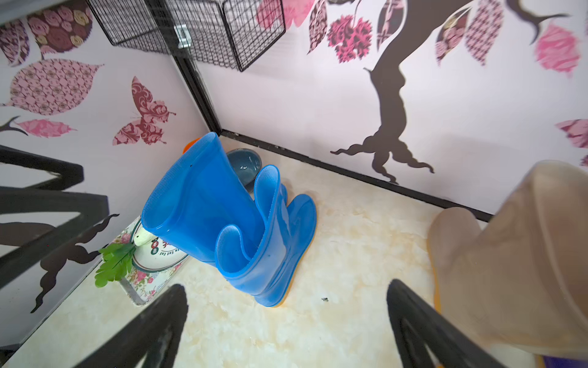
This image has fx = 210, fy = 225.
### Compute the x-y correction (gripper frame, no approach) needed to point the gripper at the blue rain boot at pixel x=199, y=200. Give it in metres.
Shift 0.126 metres left and 0.070 metres down.

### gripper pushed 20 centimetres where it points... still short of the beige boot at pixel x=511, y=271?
No

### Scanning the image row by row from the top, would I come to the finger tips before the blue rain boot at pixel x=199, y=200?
No.

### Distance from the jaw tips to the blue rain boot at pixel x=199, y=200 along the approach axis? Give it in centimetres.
Close to 18.4 centimetres.

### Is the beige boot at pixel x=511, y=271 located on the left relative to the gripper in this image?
No

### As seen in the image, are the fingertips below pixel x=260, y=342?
No.

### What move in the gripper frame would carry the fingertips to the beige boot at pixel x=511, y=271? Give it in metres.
You'd move 0.230 metres right, 0.088 metres down and 0.088 metres forward.

